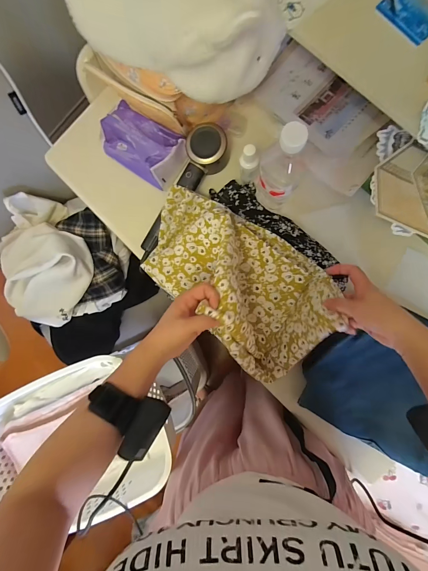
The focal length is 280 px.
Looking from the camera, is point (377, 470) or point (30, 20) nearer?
point (377, 470)

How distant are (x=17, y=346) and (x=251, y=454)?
189.0 cm

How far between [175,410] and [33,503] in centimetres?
89.9

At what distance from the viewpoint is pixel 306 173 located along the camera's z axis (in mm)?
522

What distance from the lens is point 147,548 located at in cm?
20.6

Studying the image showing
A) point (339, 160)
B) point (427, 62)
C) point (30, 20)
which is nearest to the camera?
point (427, 62)

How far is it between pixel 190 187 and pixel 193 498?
501 mm

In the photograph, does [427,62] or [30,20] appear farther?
[30,20]

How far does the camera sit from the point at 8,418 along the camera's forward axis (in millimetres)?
686

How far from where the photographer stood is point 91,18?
14.95 inches

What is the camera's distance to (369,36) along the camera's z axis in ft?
1.33

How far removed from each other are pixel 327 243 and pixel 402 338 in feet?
0.86

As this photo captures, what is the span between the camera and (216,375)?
1.25 m

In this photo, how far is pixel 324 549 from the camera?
0.19 meters

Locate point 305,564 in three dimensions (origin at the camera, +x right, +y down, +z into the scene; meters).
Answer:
(0.060, 0.181, 0.182)

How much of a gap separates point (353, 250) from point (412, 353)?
0.25 meters

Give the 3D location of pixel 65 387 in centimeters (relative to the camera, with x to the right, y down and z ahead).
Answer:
(-39.1, 26.9, 73.7)

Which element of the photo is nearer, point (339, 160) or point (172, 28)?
point (172, 28)

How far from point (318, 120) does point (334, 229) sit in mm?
194

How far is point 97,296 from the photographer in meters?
0.81

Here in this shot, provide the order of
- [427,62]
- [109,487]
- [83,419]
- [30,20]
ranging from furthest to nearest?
[30,20], [109,487], [427,62], [83,419]

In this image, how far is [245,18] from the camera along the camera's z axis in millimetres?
304

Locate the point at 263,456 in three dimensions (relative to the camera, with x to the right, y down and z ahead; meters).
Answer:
(0.072, 0.249, 0.408)
